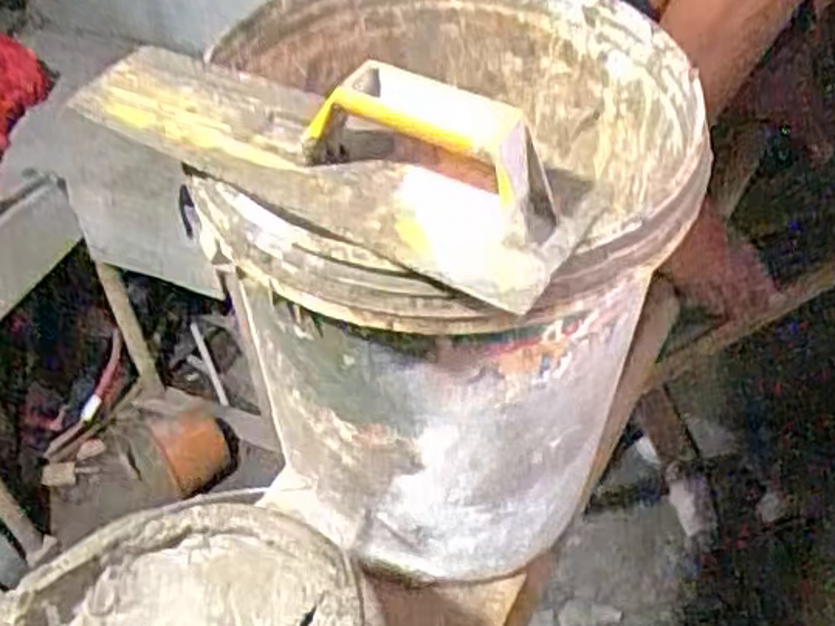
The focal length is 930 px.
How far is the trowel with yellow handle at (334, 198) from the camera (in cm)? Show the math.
Edges: (139, 47), (581, 241)
Physical size ≈ 25.4 cm
Size in the image = √((581 − 139)² + (241 − 47)²) = 483 px
Depth = focal length × physical size ÷ size in the image = 930 × 25.4 ÷ 483 = 48.9 cm
